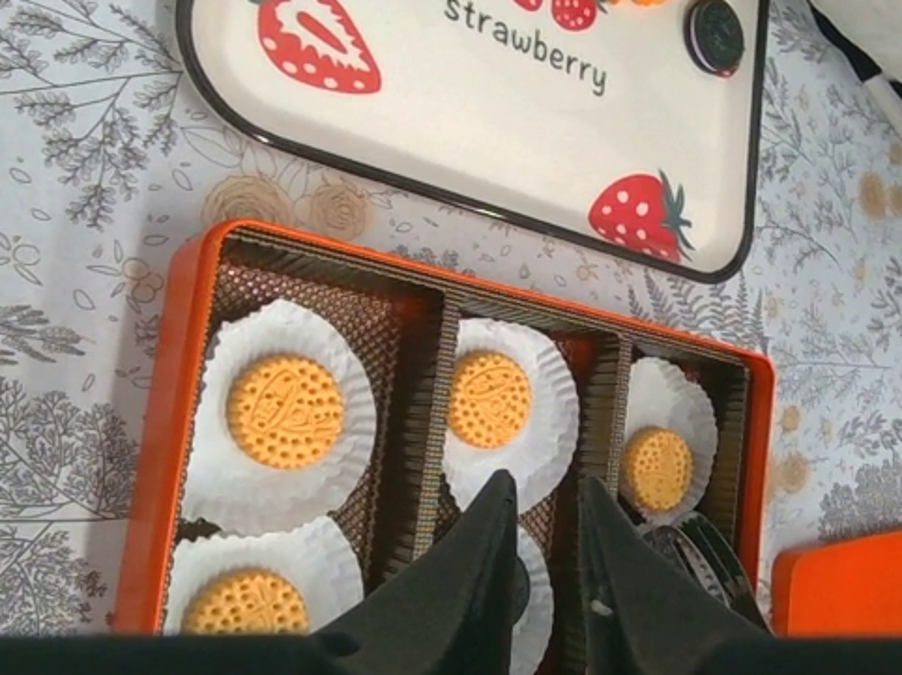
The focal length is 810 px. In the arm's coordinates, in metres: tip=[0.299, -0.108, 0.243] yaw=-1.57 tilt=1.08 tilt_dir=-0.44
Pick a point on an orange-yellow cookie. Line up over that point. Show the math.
Orange-yellow cookie: pixel (285, 401)
Where the gripper would land: (211, 451)
Offset right in the picture ≈ 0.027 m
Offset up in the picture ≈ 0.021 m
Picture right, in the arm's axes = (cos(yaw), sin(yaw)) = (cos(-1.57), sin(-1.57)) = (0.001, -1.000)
Picture up, in the arm's axes = (-sin(yaw), cos(yaw)) = (1.000, 0.001)
Move = offset right · picture right + offset up · picture up = 0.027 · (0.001, -1.000) + 0.021 · (1.000, 0.001) = (0.021, -0.027) m
Target = tip + move = (0.299, -0.108) + (0.021, -0.027) = (0.320, -0.135) m
Length of the move = √(0.021² + (-0.027)²) = 0.034 m
Already lined up (within 0.02 m)? 0.034 ≥ 0.02, so no
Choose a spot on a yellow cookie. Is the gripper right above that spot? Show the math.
Yellow cookie: pixel (489, 401)
Where the gripper would land: (211, 451)
Offset right in the picture ≈ 0.128 m
Offset up in the picture ≈ 0.023 m
Picture right, in the arm's axes = (cos(yaw), sin(yaw)) = (cos(-1.57), sin(-1.57)) = (0.001, -1.000)
Picture up, in the arm's axes = (-sin(yaw), cos(yaw)) = (1.000, 0.001)
Move = offset right · picture right + offset up · picture up = 0.128 · (0.001, -1.000) + 0.023 · (1.000, 0.001) = (0.023, -0.128) m
Target = tip + move = (0.299, -0.108) + (0.023, -0.128) = (0.322, -0.236) m
Length of the move = √(0.023² + (-0.128)²) = 0.130 m
Lined up (within 0.02 m)? 0.130 ≥ 0.02, so no
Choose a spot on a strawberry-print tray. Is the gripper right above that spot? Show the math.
Strawberry-print tray: pixel (416, 55)
Where the gripper would land: (211, 451)
Offset right in the picture ≈ 0.090 m
Offset up in the picture ≈ 0.192 m
Picture right, in the arm's axes = (cos(yaw), sin(yaw)) = (cos(-1.57), sin(-1.57)) = (0.001, -1.000)
Picture up, in the arm's axes = (-sin(yaw), cos(yaw)) = (1.000, 0.001)
Move = offset right · picture right + offset up · picture up = 0.090 · (0.001, -1.000) + 0.192 · (1.000, 0.001) = (0.192, -0.090) m
Target = tip + move = (0.299, -0.108) + (0.192, -0.090) = (0.491, -0.198) m
Length of the move = √(0.192² + (-0.090)²) = 0.212 m
Lined up (within 0.02 m)? 0.212 ≥ 0.02, so no
